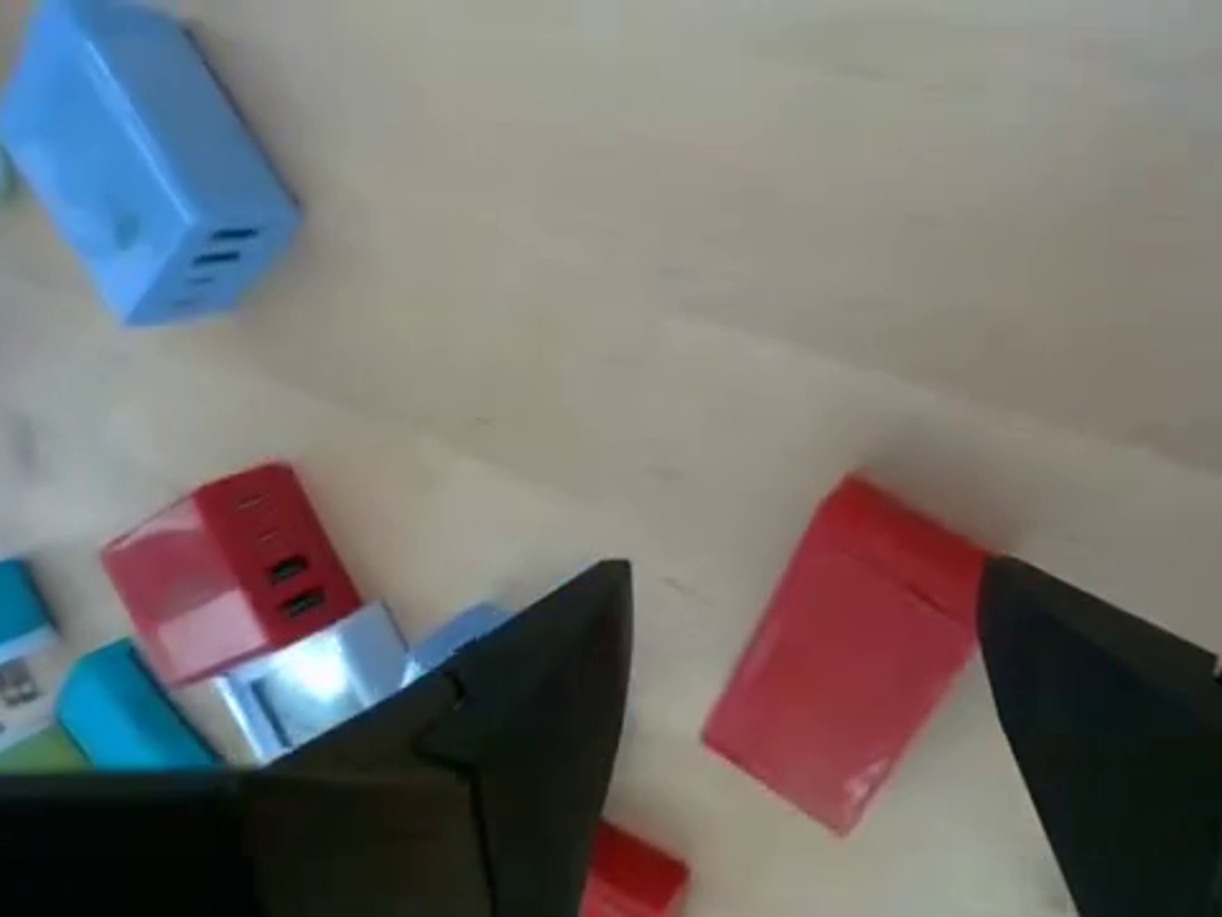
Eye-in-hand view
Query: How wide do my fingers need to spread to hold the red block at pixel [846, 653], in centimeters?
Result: Just about 3.4 centimeters.
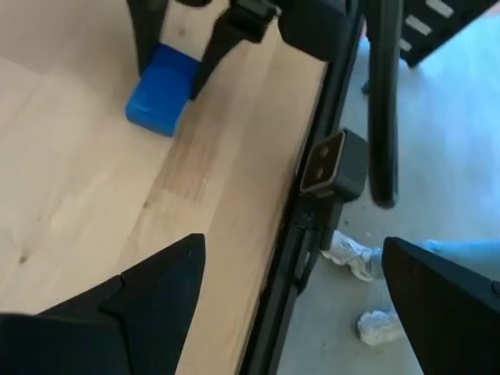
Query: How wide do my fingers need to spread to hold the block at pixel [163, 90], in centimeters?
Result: Just about 3.4 centimeters.
